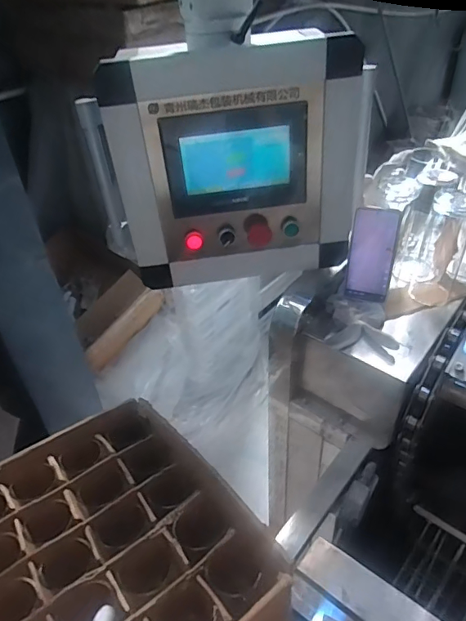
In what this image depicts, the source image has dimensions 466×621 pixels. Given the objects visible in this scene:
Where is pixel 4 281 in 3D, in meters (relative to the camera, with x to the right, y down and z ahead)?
(-0.511, -0.065, 1.053)

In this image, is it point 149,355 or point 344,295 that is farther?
point 149,355

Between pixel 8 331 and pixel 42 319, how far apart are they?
0.279 ft

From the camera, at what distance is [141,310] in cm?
171.0

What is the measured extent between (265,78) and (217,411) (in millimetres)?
1668

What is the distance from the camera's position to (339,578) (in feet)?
2.12

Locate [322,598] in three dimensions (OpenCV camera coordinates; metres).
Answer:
(0.119, 0.384, 0.627)

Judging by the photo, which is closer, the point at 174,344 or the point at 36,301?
the point at 36,301

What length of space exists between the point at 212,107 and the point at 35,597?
64.7cm

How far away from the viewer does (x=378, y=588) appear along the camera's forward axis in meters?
0.63

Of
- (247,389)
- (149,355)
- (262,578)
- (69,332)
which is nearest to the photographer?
(262,578)

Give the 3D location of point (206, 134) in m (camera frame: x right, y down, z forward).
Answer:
(-0.038, -0.250, 0.669)

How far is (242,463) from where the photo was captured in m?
1.86

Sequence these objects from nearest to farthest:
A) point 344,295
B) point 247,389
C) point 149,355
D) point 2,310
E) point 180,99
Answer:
point 180,99, point 344,295, point 2,310, point 149,355, point 247,389

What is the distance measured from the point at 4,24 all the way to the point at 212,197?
1371 mm

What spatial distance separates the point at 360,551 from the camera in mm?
1231

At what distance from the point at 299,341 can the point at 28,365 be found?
2.419 ft

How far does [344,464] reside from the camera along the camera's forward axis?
0.79 metres

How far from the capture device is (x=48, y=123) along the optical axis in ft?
5.61

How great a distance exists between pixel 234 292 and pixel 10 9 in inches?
50.36

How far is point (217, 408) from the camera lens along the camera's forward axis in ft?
6.97

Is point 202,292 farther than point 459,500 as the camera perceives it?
Yes

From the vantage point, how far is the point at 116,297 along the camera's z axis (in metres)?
1.77
